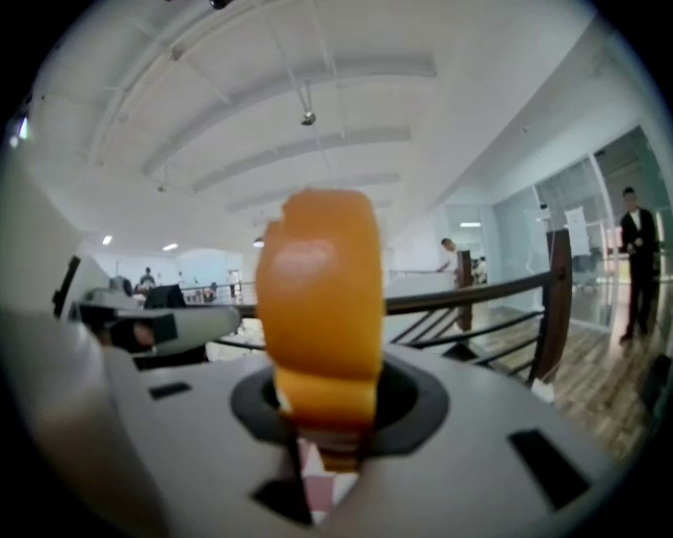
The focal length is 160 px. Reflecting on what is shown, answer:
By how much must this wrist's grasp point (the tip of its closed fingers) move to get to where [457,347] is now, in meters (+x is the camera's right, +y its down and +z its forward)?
(1.692, 1.123, 1.713)

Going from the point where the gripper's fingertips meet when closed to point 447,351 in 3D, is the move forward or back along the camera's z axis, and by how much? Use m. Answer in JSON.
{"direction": "forward", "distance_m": 1.748}

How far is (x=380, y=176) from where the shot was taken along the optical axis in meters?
4.10

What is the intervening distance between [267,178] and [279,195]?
83.9 cm

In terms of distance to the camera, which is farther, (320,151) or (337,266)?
(320,151)

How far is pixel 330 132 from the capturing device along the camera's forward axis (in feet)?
8.47

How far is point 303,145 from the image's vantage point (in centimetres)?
287.8

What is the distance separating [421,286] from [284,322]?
2.34m

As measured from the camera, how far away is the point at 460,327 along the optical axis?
194.1 centimetres

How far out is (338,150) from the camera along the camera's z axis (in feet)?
10.04

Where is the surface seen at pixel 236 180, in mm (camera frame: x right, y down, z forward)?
(-2819, -2309, 3518)

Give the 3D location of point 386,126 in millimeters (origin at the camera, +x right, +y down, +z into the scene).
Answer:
(890, -2704, 2426)

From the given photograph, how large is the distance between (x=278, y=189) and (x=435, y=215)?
14.416 feet

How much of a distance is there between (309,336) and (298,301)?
1.9cm

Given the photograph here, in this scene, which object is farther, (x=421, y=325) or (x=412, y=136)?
(x=412, y=136)

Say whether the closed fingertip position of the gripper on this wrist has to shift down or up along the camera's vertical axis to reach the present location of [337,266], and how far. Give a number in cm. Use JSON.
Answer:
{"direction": "up", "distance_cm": 5.3}

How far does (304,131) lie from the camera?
249.8 cm

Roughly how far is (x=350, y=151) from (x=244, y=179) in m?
2.86

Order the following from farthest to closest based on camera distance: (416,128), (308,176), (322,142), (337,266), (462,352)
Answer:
(308,176), (322,142), (416,128), (462,352), (337,266)

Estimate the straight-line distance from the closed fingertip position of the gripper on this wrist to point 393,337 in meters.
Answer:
2.34

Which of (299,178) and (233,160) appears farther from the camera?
(299,178)

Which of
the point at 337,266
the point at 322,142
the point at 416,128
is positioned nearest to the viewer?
the point at 337,266

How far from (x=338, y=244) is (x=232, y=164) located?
4.55 metres

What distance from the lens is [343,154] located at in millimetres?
3208

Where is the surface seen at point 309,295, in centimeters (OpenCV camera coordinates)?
(-1.4, 1.4, 7.1)

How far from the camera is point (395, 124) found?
234.6 centimetres

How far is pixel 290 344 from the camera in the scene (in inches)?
2.85
